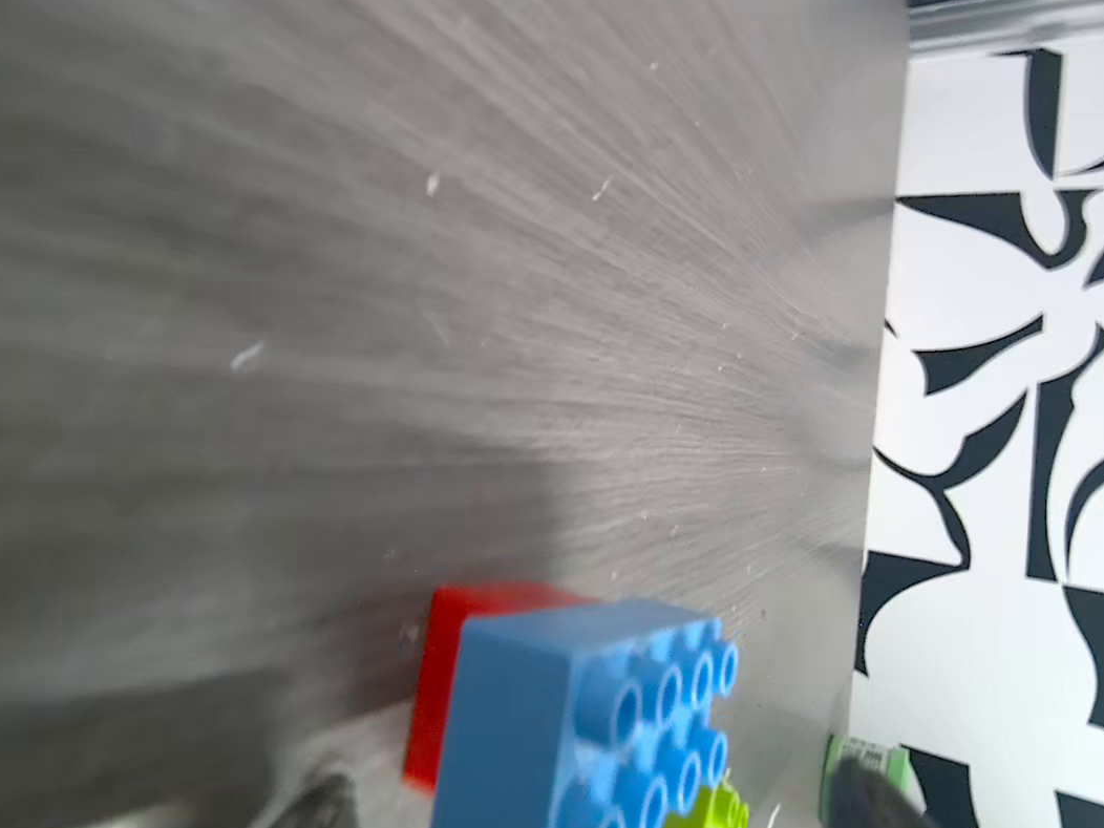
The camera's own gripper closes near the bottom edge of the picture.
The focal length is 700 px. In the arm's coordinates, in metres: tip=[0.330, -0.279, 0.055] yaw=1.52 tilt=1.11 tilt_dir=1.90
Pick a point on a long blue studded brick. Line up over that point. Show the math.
Long blue studded brick: pixel (540, 779)
Going straight down, the gripper lands at: (585, 815)
Gap right in the picture: about -0.006 m
Gap up in the picture: about 0.009 m
Picture right, in the arm's axes = (cos(yaw), sin(yaw)) = (cos(1.52), sin(1.52)) = (0.051, 0.999)
Picture up, in the arm's axes = (-sin(yaw), cos(yaw)) = (-0.999, 0.051)
Move = gap right * picture right + gap up * picture up = -0.006 * (0.051, 0.999) + 0.009 * (-0.999, 0.051) = (-0.009, -0.006) m
Goal = tip + move = (0.330, -0.279) + (-0.009, -0.006) = (0.321, -0.285) m
Length of the move = sqrt((-0.009)^2 + (-0.006)^2) = 0.011 m
Already lined up (within 0.02 m)? 0.011 < 0.02, so yes
